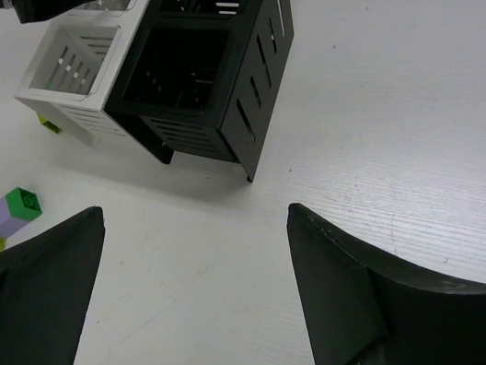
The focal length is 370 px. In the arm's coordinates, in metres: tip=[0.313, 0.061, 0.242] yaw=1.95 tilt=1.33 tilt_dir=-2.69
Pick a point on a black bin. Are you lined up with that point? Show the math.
Black bin: pixel (197, 85)
Where the gripper would land if it went straight down: (272, 282)
Error right in the image ≈ -0.056 m
Error up in the image ≈ 0.198 m
Image right, in the arm's axes = (cos(yaw), sin(yaw)) = (cos(1.95), sin(1.95)) = (-0.370, 0.929)
Image up, in the arm's axes = (-sin(yaw), cos(yaw)) = (-0.929, -0.370)
Move = error right × image right + error up × image up = -0.056 × (-0.370, 0.929) + 0.198 × (-0.929, -0.370) = (-0.163, -0.125) m
New position = tip + move = (0.313, 0.061) + (-0.163, -0.125) = (0.150, -0.064) m
Distance to move = √((-0.163)² + (-0.125)²) = 0.205 m
Lined up (within 0.02 m)? 0.205 ≥ 0.02, so no
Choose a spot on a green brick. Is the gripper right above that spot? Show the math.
Green brick: pixel (23, 202)
Where the gripper would land if it went straight down: (272, 282)
Error right in the image ≈ -0.281 m
Error up in the image ≈ 0.099 m
Image right, in the arm's axes = (cos(yaw), sin(yaw)) = (cos(1.95), sin(1.95)) = (-0.370, 0.929)
Image up, in the arm's axes = (-sin(yaw), cos(yaw)) = (-0.929, -0.370)
Move = error right × image right + error up × image up = -0.281 × (-0.370, 0.929) + 0.099 × (-0.929, -0.370) = (0.012, -0.298) m
New position = tip + move = (0.313, 0.061) + (0.012, -0.298) = (0.325, -0.237) m
Distance to move = √(0.012² + (-0.298)²) = 0.298 m
Lined up (within 0.02 m)? 0.298 ≥ 0.02, so no
